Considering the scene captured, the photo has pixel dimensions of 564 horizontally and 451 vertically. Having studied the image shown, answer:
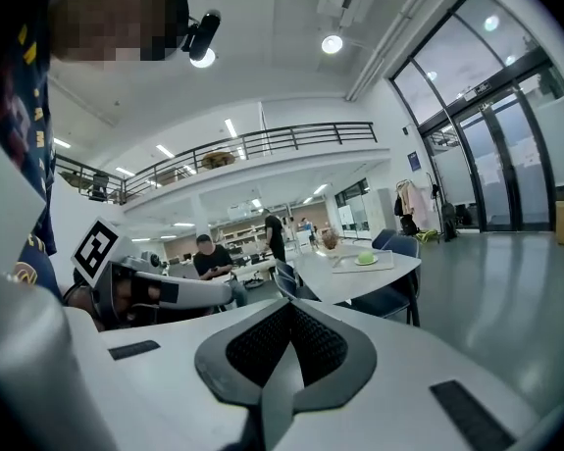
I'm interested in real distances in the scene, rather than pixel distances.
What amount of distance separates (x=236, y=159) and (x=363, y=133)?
12.462ft

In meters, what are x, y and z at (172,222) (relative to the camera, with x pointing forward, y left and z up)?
(5.008, 4.185, 0.153)

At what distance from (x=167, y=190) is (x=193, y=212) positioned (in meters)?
0.912

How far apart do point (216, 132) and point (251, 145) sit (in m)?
2.864

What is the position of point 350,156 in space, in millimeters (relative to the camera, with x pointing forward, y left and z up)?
(3445, -1759, 1808)

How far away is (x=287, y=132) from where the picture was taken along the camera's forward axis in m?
3.604

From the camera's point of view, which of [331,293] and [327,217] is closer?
[331,293]

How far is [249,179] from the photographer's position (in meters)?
3.268

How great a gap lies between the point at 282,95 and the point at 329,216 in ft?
17.360

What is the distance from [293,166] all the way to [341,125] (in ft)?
7.192

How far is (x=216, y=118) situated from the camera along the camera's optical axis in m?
4.459

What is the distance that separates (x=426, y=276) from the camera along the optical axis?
1564mm

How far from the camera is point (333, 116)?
380.7 centimetres

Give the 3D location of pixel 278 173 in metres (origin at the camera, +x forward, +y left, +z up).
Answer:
(3.298, 0.095, 1.196)

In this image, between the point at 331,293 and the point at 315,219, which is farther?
the point at 315,219

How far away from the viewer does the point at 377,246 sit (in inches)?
55.46

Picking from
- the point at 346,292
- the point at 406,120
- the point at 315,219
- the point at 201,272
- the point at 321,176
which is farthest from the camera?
the point at 315,219

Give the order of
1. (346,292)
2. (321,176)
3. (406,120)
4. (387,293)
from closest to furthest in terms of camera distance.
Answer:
1. (346,292)
2. (387,293)
3. (406,120)
4. (321,176)

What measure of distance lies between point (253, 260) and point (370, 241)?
4.389 meters

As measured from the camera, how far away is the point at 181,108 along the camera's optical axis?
307.5 cm

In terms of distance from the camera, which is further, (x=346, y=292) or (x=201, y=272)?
(x=201, y=272)

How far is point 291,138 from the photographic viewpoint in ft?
11.784

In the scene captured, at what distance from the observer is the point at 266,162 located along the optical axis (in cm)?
319.4
